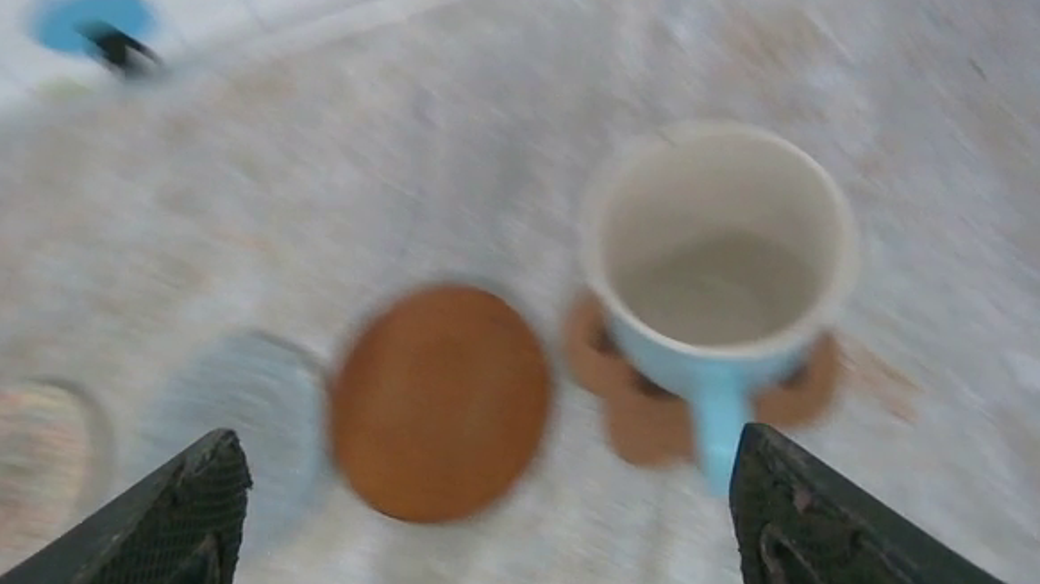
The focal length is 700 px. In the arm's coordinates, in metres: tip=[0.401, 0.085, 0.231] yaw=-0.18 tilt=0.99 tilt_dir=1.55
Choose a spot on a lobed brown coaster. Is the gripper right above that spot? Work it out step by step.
Lobed brown coaster: pixel (640, 425)
Where the gripper would land: (617, 556)
Error right in the picture ≈ 0.015 m
Error up in the picture ≈ 0.051 m
Picture right, in the arm's axes = (cos(yaw), sin(yaw)) = (cos(-0.18), sin(-0.18)) = (0.984, -0.179)
Picture up, in the arm's axes = (-sin(yaw), cos(yaw)) = (0.179, 0.984)
Move = error right × picture right + error up × picture up = 0.015 × (0.984, -0.179) + 0.051 × (0.179, 0.984) = (0.024, 0.047) m
Goal = tip + move = (0.401, 0.085) + (0.024, 0.047) = (0.425, 0.132) m
Distance to move = √(0.024² + 0.047²) = 0.053 m
Lined up (within 0.02 m)? 0.053 ≥ 0.02, so no
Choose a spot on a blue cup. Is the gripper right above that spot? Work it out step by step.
Blue cup: pixel (719, 317)
Where the gripper would land: (617, 556)
Error right in the picture ≈ 0.055 m
Error up in the picture ≈ 0.096 m
Picture right, in the arm's axes = (cos(yaw), sin(yaw)) = (cos(-0.18), sin(-0.18)) = (0.984, -0.179)
Picture up, in the arm's axes = (-sin(yaw), cos(yaw)) = (0.179, 0.984)
Move = error right × picture right + error up × picture up = 0.055 × (0.984, -0.179) + 0.096 × (0.179, 0.984) = (0.071, 0.085) m
Goal = tip + move = (0.401, 0.085) + (0.071, 0.085) = (0.472, 0.170) m
Distance to move = √(0.071² + 0.085²) = 0.111 m
Lined up (within 0.02 m)? 0.111 ≥ 0.02, so no
